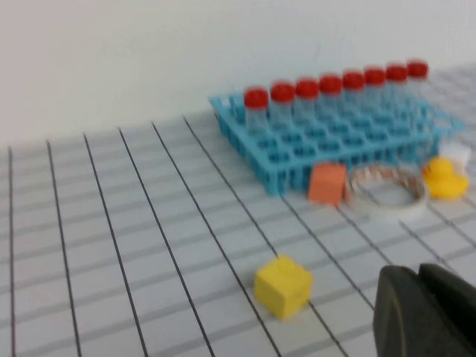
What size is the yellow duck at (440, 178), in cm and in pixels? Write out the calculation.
Physical size ≈ 4.8 cm
Edges: (427, 165), (458, 196)
Apparent size = √((458 - 427)² + (196 - 165)²) = 44 px
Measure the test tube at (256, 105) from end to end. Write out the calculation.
Physical size ≈ 5.3 cm
Edges: (256, 86), (256, 132)
Apparent size = 132 - 86 = 46 px
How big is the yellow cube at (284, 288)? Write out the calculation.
Physical size ≈ 4.6 cm
Edges: (261, 267), (303, 304)
Apparent size = √((303 - 261)² + (304 - 267)²) = 56 px
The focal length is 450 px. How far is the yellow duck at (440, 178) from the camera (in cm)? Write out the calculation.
Depth = focal length · physical size / apparent size = 450 · 4.8 / 44 = 49.1 cm
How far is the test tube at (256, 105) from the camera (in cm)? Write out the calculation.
Depth = focal length · physical size / apparent size = 450 · 5.3 / 46 = 51.8 cm
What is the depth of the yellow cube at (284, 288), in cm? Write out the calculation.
Depth = focal length · physical size / apparent size = 450 · 4.6 / 56 = 37.0 cm
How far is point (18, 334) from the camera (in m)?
0.35
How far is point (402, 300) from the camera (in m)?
0.09
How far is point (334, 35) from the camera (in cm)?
70.3
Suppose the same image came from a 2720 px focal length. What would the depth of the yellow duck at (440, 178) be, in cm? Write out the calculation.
Depth = focal length · physical size / apparent size = 2720 · 4.8 / 44 = 296.7 cm
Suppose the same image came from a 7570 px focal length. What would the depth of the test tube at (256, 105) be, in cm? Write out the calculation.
Depth = focal length · physical size / apparent size = 7570 · 5.3 / 46 = 872.2 cm
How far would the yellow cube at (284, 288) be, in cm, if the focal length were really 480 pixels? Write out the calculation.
Depth = focal length · physical size / apparent size = 480 · 4.6 / 56 = 39.4 cm
